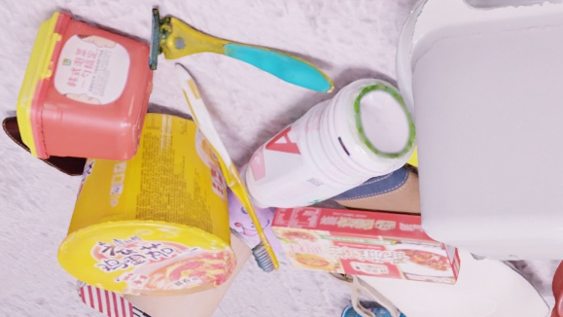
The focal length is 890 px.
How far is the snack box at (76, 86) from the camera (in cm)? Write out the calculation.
Edge pixels: (66, 12), (66, 156)
Physical size parallel to the image plane ≈ 10.3 cm
Size in the image = 156 − 12 = 144 px
Depth = focal length × physical size / size in the image = 890 × 10.3 / 144 = 63.7 cm
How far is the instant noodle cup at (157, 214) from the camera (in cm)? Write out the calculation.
Edge pixels: (149, 112), (148, 295)
Physical size parallel to the image plane ≈ 14.9 cm
Size in the image = √((149 − 148)² + (295 − 112)²) = 183 px
Depth = focal length × physical size / size in the image = 890 × 14.9 / 183 = 72.5 cm
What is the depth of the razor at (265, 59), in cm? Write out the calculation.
Edge pixels: (151, 54), (332, 80)
Physical size parallel to the image plane ≈ 12.6 cm
Size in the image = √((332 − 151)² + (80 − 54)²) = 183 px
Depth = focal length × physical size / size in the image = 890 × 12.6 / 183 = 61.3 cm
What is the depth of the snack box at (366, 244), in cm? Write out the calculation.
Edge pixels: (273, 232), (456, 249)
Physical size parallel to the image plane ≈ 15.7 cm
Size in the image = √((456 − 273)² + (249 − 232)²) = 184 px
Depth = focal length × physical size / size in the image = 890 × 15.7 / 184 = 75.9 cm
